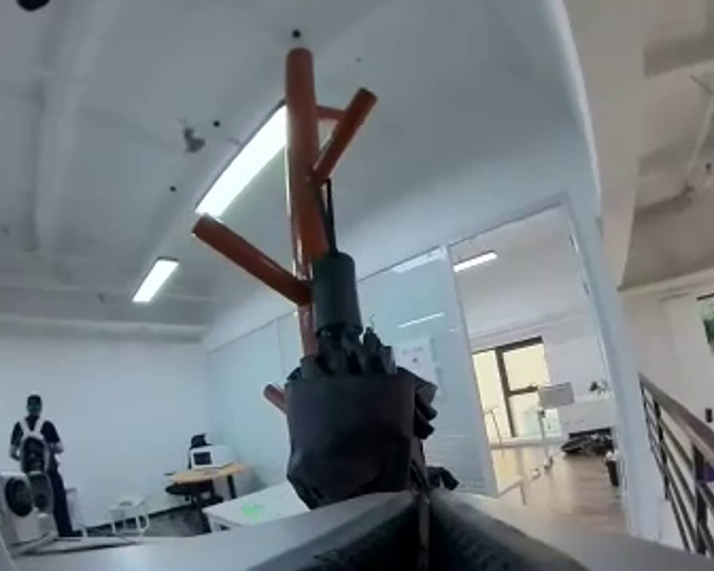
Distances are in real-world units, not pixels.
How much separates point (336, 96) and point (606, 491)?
15.064ft

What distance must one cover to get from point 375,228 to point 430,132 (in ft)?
3.462

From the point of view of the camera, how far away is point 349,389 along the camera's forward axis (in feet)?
0.506

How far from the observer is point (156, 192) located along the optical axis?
11.738ft

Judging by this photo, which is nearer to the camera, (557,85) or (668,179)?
(557,85)

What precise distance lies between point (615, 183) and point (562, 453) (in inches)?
163.36

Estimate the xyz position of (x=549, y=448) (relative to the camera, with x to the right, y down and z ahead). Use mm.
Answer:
(2767, 2387, 3773)

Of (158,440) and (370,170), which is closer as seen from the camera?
(370,170)

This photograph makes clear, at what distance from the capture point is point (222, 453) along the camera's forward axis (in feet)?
13.592

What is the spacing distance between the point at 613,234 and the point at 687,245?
9.326ft

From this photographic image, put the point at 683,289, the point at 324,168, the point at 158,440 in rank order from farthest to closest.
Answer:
1. the point at 158,440
2. the point at 683,289
3. the point at 324,168

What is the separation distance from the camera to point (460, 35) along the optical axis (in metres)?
2.110

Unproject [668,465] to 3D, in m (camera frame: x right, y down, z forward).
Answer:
(2.319, 1.335, 1.483)

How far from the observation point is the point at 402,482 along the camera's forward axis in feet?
0.468

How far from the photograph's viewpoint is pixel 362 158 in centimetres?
328.4

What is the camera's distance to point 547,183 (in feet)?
6.890

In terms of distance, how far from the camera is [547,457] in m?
3.645

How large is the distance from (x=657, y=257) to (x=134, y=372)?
8.057m

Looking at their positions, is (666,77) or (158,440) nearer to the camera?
(666,77)

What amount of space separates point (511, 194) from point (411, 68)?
1.329 metres

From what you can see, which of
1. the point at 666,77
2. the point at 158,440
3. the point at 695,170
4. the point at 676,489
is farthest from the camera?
the point at 158,440

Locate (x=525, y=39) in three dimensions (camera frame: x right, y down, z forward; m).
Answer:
(1.170, -1.939, 1.967)

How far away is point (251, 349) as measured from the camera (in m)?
4.377
